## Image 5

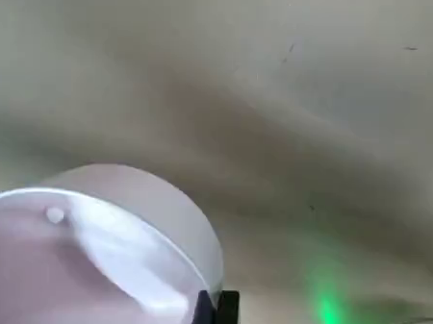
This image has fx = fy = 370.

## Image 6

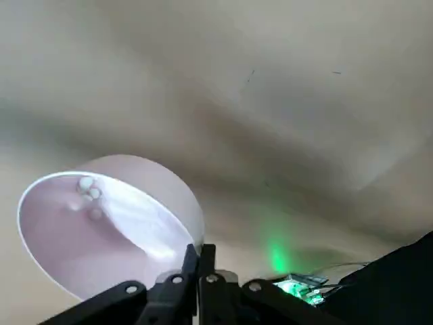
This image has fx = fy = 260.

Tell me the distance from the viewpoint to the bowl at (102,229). 19.8 cm
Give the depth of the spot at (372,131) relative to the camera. 39.1 cm
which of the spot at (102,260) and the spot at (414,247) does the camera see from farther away the spot at (414,247)
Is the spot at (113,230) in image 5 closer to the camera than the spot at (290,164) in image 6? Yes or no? yes
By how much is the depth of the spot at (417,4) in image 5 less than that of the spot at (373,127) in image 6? 9.9 cm
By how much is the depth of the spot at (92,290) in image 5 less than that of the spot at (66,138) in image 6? 14.3 cm
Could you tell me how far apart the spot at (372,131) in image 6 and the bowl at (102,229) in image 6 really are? 38.6 cm
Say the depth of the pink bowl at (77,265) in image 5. 20.0 cm
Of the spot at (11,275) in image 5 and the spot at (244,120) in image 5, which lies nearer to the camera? the spot at (11,275) in image 5
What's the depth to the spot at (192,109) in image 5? 34.4 cm
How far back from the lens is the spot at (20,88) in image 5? 32.2 cm
